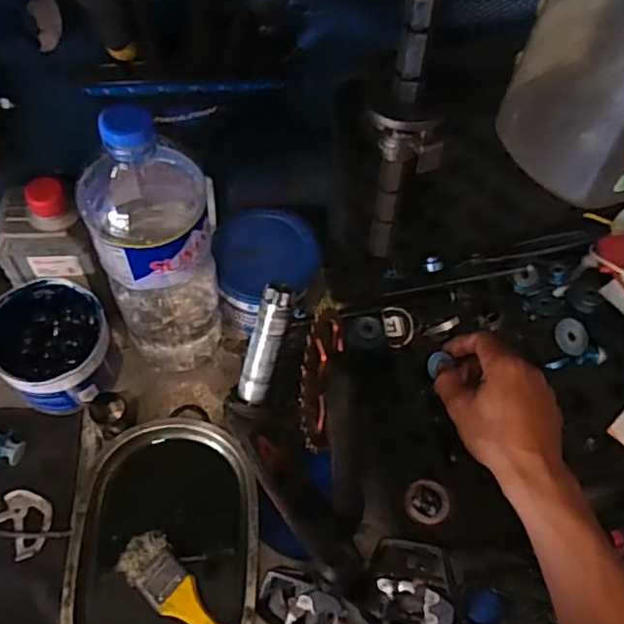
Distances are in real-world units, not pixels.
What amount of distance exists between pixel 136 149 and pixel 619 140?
279mm

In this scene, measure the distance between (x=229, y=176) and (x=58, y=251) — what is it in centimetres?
16.8

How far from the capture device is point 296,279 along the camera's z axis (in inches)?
23.86

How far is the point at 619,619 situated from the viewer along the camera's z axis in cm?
39.2

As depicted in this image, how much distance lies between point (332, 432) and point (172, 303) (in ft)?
0.706

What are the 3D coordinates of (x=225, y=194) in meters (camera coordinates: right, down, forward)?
(-0.083, -0.113, 0.585)

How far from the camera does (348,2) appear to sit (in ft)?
1.270

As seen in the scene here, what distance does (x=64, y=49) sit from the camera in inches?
16.31

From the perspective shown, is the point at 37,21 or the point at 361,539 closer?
the point at 37,21

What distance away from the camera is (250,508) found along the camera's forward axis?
540mm

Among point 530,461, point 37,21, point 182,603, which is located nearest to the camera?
point 37,21

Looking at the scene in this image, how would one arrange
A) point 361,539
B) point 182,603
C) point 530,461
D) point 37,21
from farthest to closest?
1. point 361,539
2. point 182,603
3. point 530,461
4. point 37,21

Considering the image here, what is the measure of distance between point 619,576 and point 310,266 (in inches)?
14.25

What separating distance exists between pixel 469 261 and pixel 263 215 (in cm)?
21.7

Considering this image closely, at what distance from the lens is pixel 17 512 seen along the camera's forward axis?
540mm

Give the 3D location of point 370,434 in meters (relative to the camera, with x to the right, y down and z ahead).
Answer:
(0.057, 0.118, 0.590)

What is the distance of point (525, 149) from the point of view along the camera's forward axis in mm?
219

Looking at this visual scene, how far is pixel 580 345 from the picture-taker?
600 millimetres

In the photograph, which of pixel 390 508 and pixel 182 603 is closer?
pixel 182 603

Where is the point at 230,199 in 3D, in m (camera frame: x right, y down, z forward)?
(-0.079, -0.109, 0.589)

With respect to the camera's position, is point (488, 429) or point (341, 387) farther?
point (341, 387)

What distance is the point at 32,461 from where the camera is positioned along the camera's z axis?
1.824 ft

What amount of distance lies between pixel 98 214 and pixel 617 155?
324 mm
